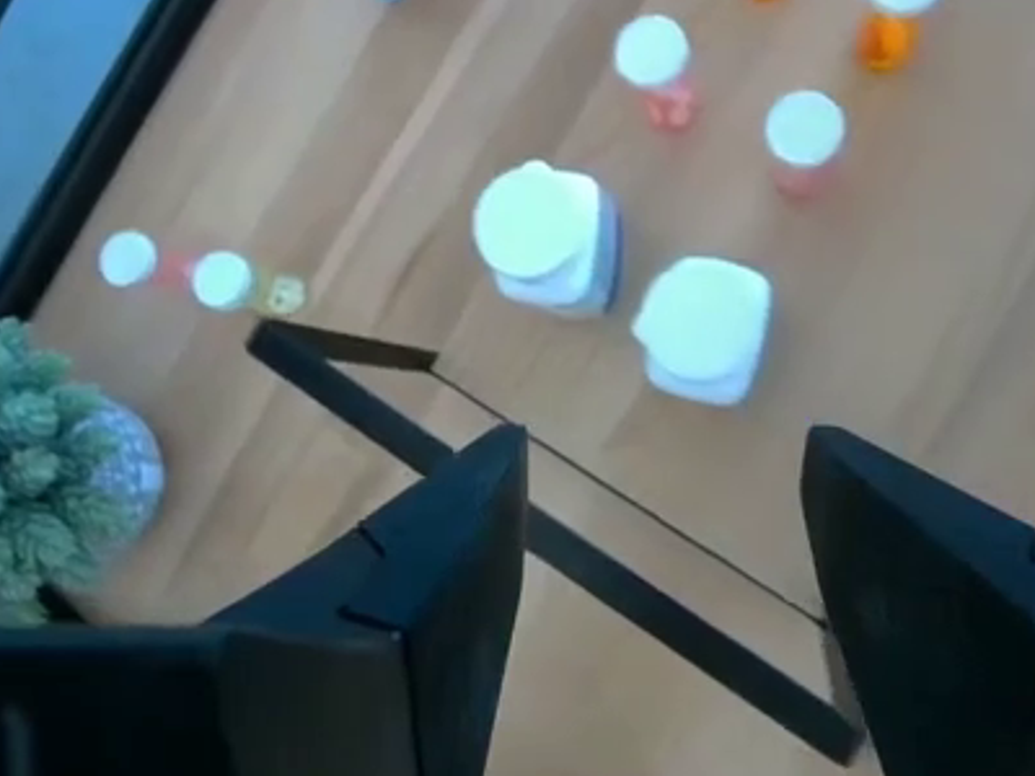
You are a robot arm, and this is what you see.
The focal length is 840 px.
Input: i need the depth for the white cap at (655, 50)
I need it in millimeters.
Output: 309 mm
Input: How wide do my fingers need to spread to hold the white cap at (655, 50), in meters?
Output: 0.028 m
